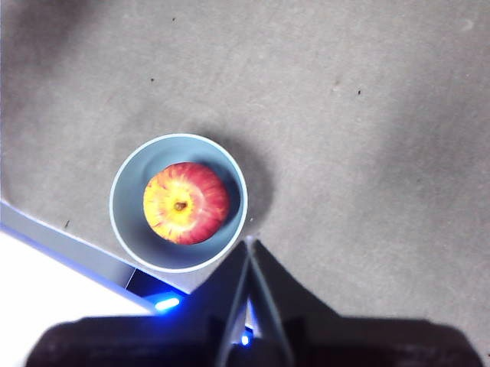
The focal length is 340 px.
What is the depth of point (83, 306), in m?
0.35
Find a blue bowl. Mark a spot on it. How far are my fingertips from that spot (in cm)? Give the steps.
Where the fingertips would meet: at (250, 248), depth: about 13.4 cm
Blue bowl: at (148, 248), depth: about 31.1 cm
Ahead = object depth - fingertip depth = 31.1 - 13.4 = 17.7 cm
Right of the fingertips: about -9.2 cm
Down from the fingertips: about 3.4 cm
Distance = sqrt(ahead^2 + right^2 + down^2) = sqrt(17.7^2 + (-9.2)^2 + 3.4^2) = 20.2 cm
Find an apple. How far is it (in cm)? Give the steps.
Position in the image: (186, 200)
Edge pixels: (156, 232), (215, 174)
Size in pixels = sqrt((215 - 156)^2 + (232 - 174)^2) = 83 px
Physical size: about 6.9 cm
Depth = focal length * physical size / size in pixels = 340 * 6.9 / 83 = 28.3 cm
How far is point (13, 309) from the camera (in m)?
0.35
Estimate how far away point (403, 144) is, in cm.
34.4
